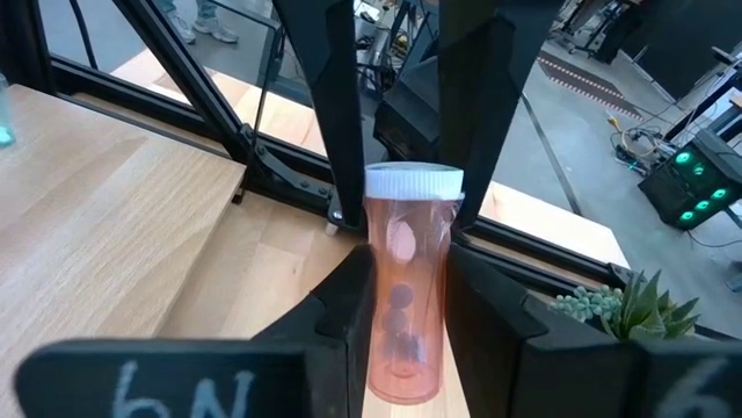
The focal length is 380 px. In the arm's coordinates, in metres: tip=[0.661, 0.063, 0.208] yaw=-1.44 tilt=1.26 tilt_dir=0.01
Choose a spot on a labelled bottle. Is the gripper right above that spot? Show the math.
Labelled bottle: at (413, 189)
Where the gripper would land: (407, 270)
Error right in the image ≈ -0.011 m
Error up in the image ≈ -0.003 m
Image right, in the arm's axes = (cos(yaw), sin(yaw)) = (cos(-1.44), sin(-1.44)) = (0.130, -0.991)
Image up, in the arm's axes = (-sin(yaw), cos(yaw)) = (0.991, 0.130)
Move = error right * image right + error up * image up = -0.011 * (0.130, -0.991) + (-0.003) * (0.991, 0.130) = (-0.004, 0.011) m
Target = tip + move = (0.661, 0.063) + (-0.004, 0.011) = (0.657, 0.074) m
Distance to move = sqrt((-0.004)^2 + 0.011^2) = 0.012 m
Lined up (within 0.02 m)? 0.012 < 0.02, so yes
